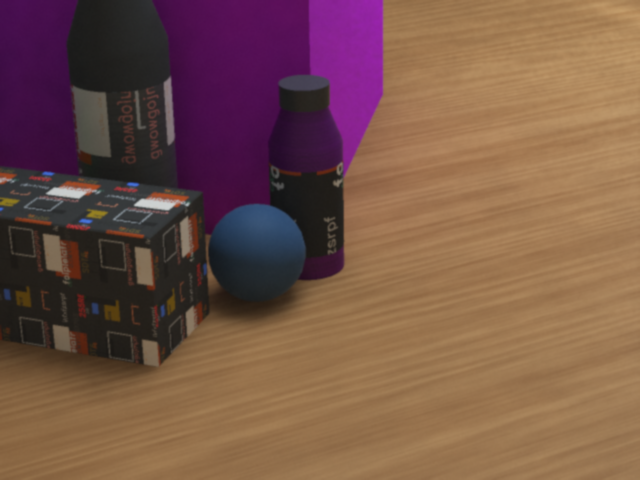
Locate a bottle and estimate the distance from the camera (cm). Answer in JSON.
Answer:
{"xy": [309, 172], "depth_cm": 83.0}

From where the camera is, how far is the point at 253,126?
2.907 feet

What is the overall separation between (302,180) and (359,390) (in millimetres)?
150

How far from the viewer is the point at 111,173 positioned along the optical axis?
33.41 inches

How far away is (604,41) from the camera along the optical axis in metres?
1.305

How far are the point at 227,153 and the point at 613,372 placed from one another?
0.942 ft

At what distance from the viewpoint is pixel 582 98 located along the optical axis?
3.802 ft

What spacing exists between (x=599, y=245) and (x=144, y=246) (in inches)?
12.28

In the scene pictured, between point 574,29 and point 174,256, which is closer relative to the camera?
point 174,256

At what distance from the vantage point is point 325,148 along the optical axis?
828 mm

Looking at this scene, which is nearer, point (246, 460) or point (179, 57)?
point (246, 460)

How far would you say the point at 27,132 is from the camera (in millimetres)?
918

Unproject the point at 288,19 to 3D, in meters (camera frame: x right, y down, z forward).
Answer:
(-0.019, -0.132, 0.853)

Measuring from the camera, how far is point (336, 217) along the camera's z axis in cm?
85.1

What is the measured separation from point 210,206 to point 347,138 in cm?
14.4

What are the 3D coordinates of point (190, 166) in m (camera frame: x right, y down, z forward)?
(-0.082, -0.047, 0.906)

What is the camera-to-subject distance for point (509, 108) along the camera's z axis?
113.9 centimetres
